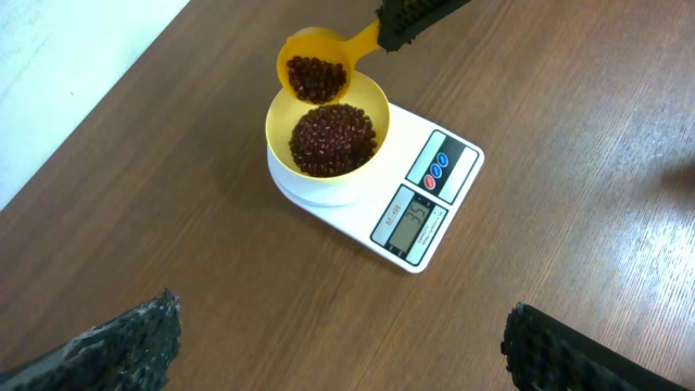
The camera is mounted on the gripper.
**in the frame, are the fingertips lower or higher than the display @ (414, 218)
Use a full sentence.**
The fingertips are lower in the frame.

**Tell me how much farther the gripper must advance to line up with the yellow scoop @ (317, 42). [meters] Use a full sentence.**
Counting only the direction the gripper points, the yellow scoop @ (317, 42) is ahead of the jaw tips by 0.24 m.

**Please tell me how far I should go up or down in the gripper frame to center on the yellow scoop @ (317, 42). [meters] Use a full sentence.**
The gripper's vertical error to the yellow scoop @ (317, 42), expressed in its own frame, is 0.06 m up.

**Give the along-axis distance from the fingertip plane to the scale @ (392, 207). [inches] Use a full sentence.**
Measured along the approach axis, the fingertips are short of the scale @ (392, 207) by 10 in.

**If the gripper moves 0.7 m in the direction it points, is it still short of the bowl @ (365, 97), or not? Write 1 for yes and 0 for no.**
0

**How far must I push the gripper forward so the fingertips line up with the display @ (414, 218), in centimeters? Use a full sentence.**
To be level with the display @ (414, 218), the gripper must still advance 24 cm.

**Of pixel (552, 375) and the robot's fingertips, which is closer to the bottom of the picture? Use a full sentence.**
Pixel (552, 375) is nearer the bottom of the picture than the robot's fingertips.

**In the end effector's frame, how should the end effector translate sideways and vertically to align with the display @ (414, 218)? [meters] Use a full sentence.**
In the gripper frame, pointing the fingers straight at the display @ (414, 218) calls for a shift of 0.07 m to the right and 0.11 m down.

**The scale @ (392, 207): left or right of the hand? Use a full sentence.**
To bring the tool in line with the scale @ (392, 207), nudge it right.

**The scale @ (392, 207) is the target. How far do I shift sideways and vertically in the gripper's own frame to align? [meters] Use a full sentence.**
Aligning the claw with the scale @ (392, 207) in gripper coordinates takes 0.05 m to the right and 0.10 m down.

